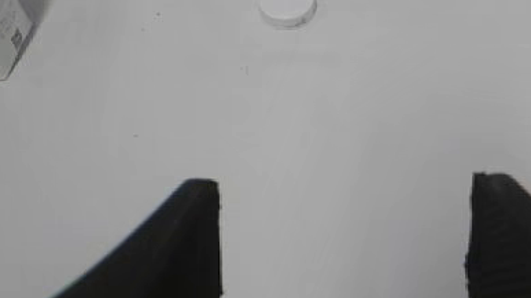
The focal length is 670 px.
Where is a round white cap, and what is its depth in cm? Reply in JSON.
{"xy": [287, 6], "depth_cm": 47.6}
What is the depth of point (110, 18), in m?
0.47
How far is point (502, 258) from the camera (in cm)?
10.0
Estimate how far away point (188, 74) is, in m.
0.44
